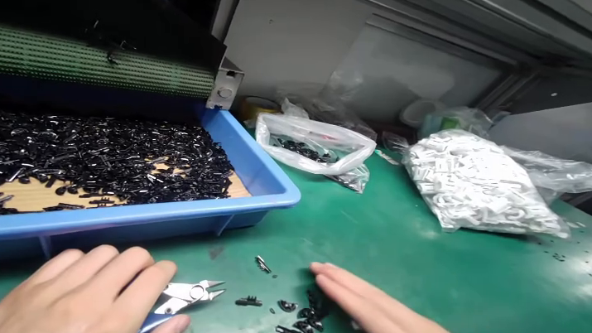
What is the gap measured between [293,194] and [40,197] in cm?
23.5

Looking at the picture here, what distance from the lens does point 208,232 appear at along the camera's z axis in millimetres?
266

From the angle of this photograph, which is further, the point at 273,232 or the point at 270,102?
the point at 270,102

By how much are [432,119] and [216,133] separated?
60.0cm

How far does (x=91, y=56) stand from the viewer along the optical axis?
24.8 centimetres

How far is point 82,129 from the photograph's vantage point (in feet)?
0.988

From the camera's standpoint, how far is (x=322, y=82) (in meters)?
0.635

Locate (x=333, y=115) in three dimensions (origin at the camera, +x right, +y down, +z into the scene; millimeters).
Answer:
(82, -158, 628)

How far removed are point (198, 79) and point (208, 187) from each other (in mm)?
195

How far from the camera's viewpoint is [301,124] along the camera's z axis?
18.20 inches

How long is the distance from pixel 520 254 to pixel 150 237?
1.777 feet

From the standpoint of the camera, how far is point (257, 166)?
0.316 metres

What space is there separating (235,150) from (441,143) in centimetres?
41.0

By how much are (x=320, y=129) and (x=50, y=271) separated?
1.317ft

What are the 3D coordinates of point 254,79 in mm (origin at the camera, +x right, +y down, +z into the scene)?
(-87, -245, 541)

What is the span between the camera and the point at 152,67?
0.290 m

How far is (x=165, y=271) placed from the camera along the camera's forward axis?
180 millimetres

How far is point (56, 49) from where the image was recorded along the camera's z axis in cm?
22.8

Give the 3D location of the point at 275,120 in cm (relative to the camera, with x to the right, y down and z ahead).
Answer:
(-3.7, -10.8, 46.6)
